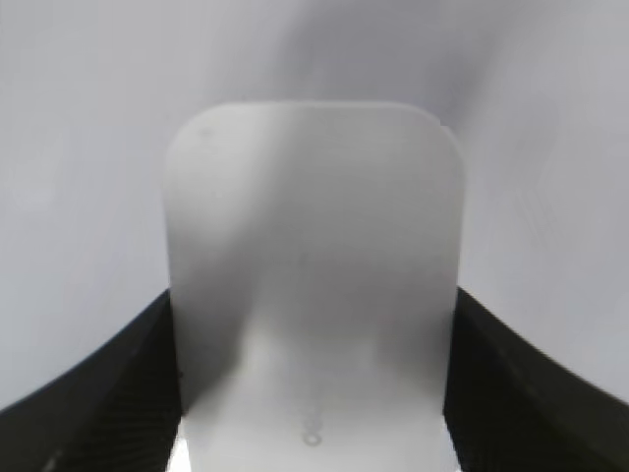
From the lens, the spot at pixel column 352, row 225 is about 10.3 centimeters away.
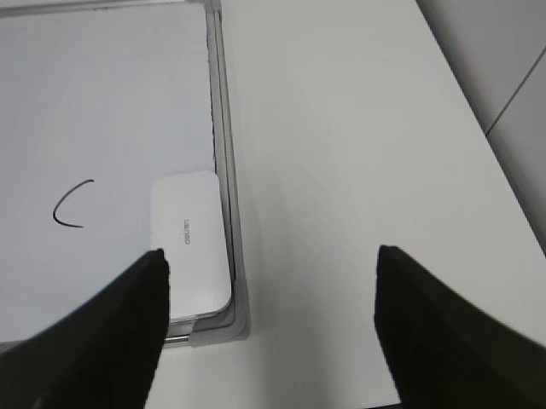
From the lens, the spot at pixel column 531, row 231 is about 39.8 centimeters away.
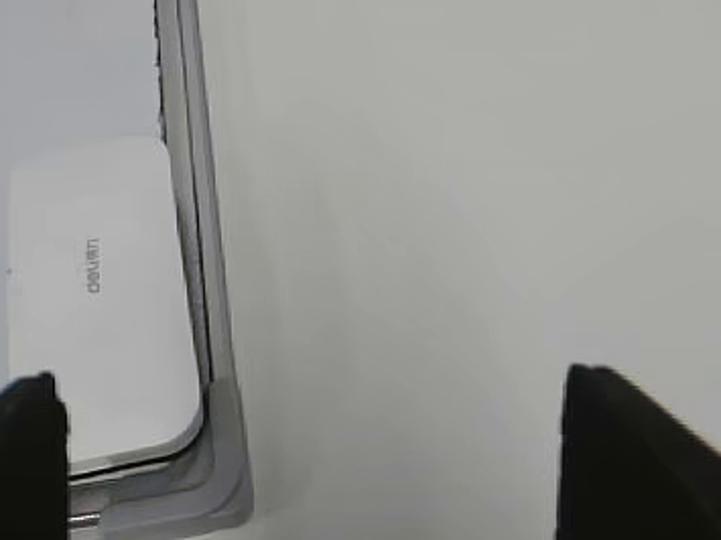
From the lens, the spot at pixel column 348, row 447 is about 35.5 centimeters away.
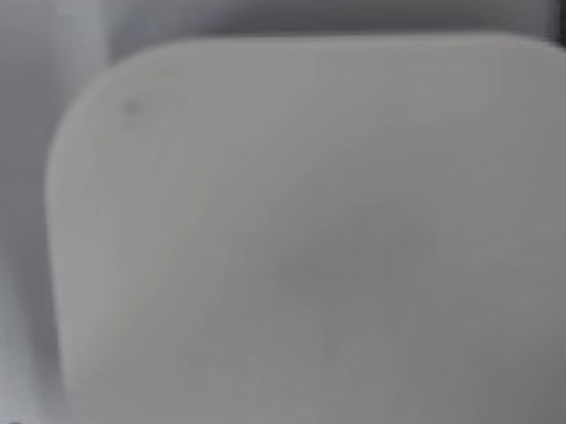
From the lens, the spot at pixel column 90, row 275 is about 11.0 centimeters away.
